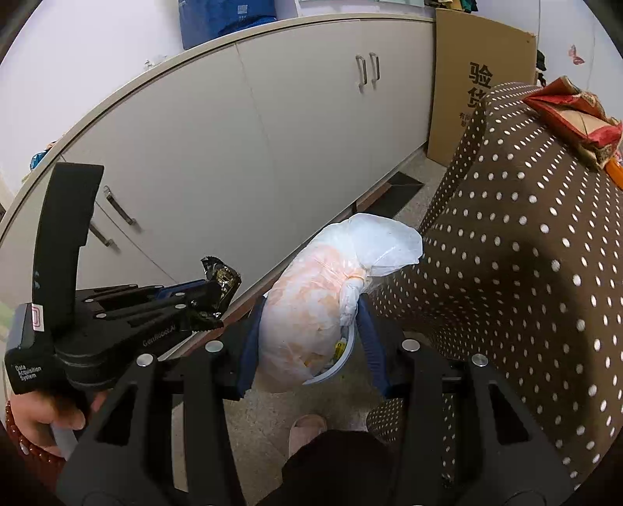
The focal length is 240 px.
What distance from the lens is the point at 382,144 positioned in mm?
864

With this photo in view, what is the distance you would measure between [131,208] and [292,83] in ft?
1.444

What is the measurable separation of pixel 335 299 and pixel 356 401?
65.9 cm

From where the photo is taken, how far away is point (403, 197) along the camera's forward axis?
1023mm

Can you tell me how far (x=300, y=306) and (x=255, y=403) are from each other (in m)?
0.721

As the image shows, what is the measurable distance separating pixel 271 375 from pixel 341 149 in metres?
0.725

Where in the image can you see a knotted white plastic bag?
[312,308]

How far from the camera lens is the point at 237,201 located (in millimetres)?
560

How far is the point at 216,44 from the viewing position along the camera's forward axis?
11.97 inches

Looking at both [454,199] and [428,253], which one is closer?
[454,199]

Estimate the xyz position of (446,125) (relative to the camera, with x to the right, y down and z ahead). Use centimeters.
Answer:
(65.3, -56.6, 94.3)

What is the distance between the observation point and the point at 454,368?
0.208 feet

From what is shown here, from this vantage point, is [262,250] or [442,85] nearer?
[262,250]

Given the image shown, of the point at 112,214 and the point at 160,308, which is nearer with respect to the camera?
the point at 160,308

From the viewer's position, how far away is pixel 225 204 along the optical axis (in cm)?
54.2

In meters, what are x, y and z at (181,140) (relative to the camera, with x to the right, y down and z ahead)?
(-0.248, -0.192, 0.381)

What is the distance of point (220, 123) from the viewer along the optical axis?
1.372ft

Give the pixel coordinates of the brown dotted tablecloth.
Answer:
(526,273)

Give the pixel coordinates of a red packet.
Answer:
[576,117]

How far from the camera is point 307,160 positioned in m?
0.651
